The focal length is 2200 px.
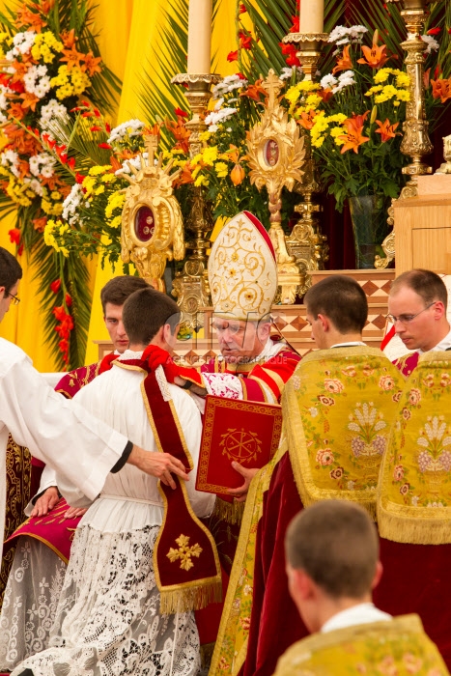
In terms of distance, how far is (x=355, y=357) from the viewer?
6832mm

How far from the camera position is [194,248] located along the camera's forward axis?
1295 cm

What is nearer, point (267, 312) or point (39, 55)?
point (267, 312)

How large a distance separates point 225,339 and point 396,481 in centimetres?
213

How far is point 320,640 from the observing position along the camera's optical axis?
3.73m

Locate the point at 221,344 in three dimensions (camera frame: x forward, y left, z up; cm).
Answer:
(857, 2, -2)

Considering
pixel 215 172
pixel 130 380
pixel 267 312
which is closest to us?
pixel 130 380

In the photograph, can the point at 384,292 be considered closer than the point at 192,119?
Yes

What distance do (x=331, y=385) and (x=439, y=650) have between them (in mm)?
882

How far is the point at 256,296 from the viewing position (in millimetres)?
9231

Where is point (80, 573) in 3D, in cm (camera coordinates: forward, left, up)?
(784, 52, -84)

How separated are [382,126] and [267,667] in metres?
4.67

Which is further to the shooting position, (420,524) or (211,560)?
(211,560)

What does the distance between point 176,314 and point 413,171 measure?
3.35 meters

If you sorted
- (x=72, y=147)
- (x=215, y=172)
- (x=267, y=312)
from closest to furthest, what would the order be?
(x=267, y=312) < (x=215, y=172) < (x=72, y=147)

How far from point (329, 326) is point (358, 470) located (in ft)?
1.52

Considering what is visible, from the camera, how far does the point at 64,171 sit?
1565 centimetres

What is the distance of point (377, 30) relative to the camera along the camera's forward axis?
11.3 m

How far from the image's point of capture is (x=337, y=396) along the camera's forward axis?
22.4 feet

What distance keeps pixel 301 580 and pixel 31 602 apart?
5003 millimetres

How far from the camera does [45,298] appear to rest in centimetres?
1713

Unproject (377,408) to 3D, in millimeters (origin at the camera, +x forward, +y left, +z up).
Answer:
(6860, -473, -219)

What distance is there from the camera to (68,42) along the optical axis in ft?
50.8
